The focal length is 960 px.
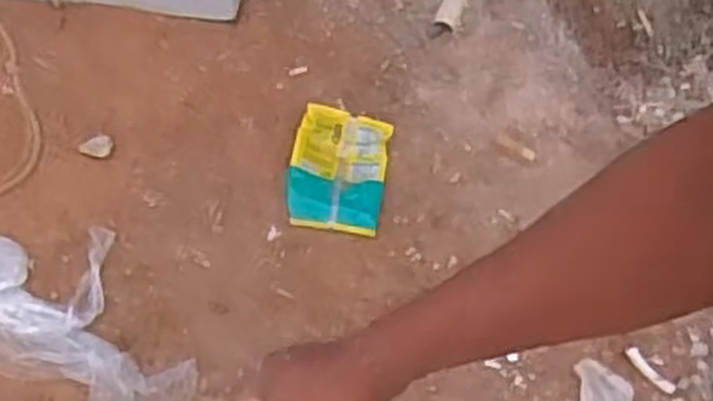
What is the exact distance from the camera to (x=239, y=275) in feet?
5.23

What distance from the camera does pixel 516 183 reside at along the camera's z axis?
5.834ft

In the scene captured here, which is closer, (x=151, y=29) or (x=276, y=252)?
(x=276, y=252)

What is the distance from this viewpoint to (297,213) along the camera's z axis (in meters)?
1.64

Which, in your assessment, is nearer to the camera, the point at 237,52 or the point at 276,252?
the point at 276,252

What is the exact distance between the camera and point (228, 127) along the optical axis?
69.03 inches

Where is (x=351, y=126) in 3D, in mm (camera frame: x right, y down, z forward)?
(-9, -133, 1719)

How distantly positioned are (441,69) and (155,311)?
737 millimetres

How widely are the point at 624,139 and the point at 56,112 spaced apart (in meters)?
1.08

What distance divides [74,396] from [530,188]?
872mm

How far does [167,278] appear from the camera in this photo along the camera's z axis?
1587mm

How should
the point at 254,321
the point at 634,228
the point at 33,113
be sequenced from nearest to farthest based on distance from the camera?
the point at 634,228, the point at 254,321, the point at 33,113

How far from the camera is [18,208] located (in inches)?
64.44

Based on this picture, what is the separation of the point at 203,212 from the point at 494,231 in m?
0.50

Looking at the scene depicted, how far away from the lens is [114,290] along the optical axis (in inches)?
61.83

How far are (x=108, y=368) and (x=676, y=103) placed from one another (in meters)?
1.18

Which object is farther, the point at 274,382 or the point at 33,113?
the point at 33,113

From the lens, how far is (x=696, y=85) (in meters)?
1.92

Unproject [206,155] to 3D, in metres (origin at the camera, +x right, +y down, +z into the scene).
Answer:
(-0.269, -0.080, 1.715)

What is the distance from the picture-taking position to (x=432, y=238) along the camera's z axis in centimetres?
165.3

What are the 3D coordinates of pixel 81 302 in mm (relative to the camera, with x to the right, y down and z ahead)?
(-441, 163, 1543)

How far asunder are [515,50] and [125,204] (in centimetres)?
82.5

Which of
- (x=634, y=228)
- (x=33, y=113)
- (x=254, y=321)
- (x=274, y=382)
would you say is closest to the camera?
(x=634, y=228)
